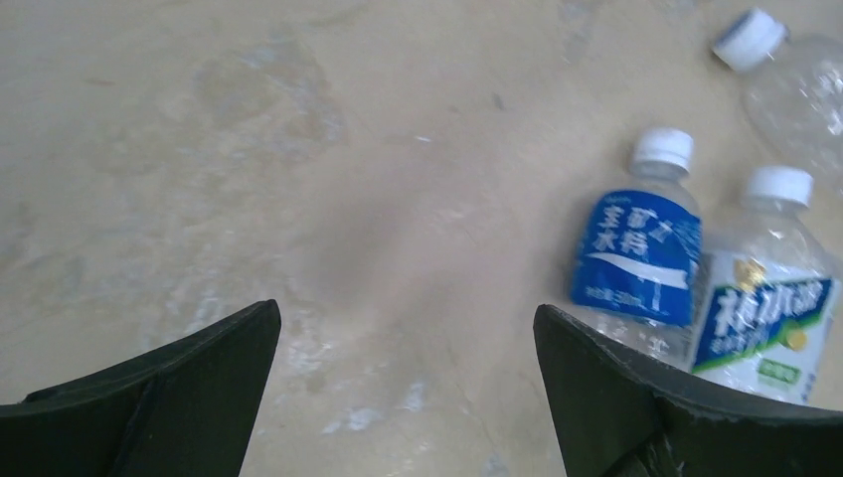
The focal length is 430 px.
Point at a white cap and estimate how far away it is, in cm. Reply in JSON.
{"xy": [782, 183], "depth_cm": 24.1}
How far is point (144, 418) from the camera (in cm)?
7.8
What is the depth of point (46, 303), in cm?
25.0
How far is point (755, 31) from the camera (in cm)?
25.2
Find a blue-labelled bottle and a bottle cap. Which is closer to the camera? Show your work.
Blue-labelled bottle: pixel (639, 243), depth ≈ 22.6 cm
Bottle cap: pixel (665, 143), depth ≈ 24.8 cm
Compare the depths: 22.6 < 24.8
Answer: blue-labelled bottle
